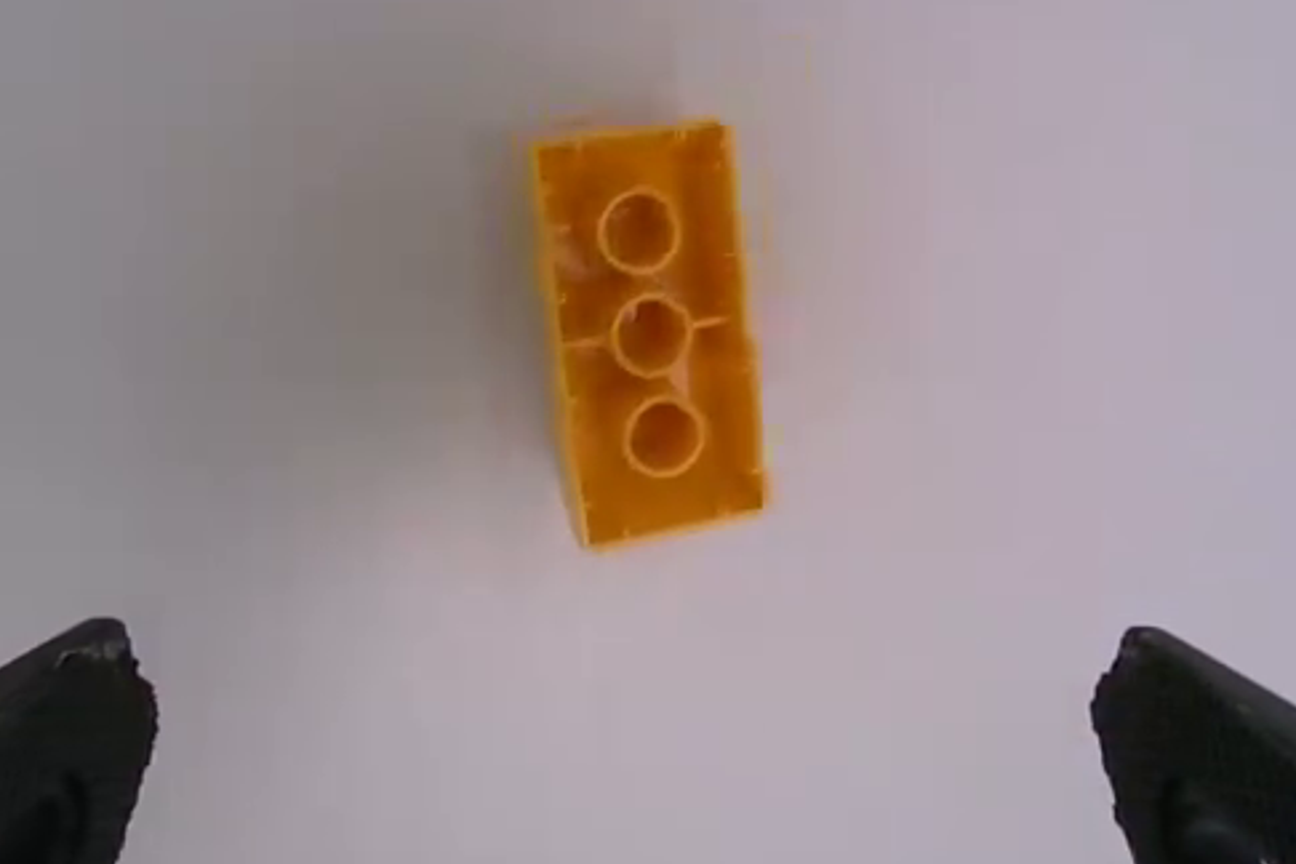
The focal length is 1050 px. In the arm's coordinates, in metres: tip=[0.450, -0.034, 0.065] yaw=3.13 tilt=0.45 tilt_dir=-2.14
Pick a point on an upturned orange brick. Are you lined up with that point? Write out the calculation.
Upturned orange brick: pixel (652, 340)
Spot straight below the gripper: (488, 464)
Error right in the image ≈ 0.023 m
Error up in the image ≈ 0.024 m
Image right, in the arm's axes = (cos(yaw), sin(yaw)) = (cos(3.13), sin(3.13)) = (-1.000, 0.012)
Image up, in the arm's axes = (-sin(yaw), cos(yaw)) = (-0.012, -1.000)
Move = error right × image right + error up × image up = 0.023 × (-1.000, 0.012) + 0.024 × (-0.012, -1.000) = (-0.023, -0.024) m
Target = tip + move = (0.450, -0.034) + (-0.023, -0.024) = (0.427, -0.058) m
Length of the move = √((-0.023)² + (-0.024)²) = 0.033 m
Lined up (within 0.02 m)? 0.033 ≥ 0.02, so no
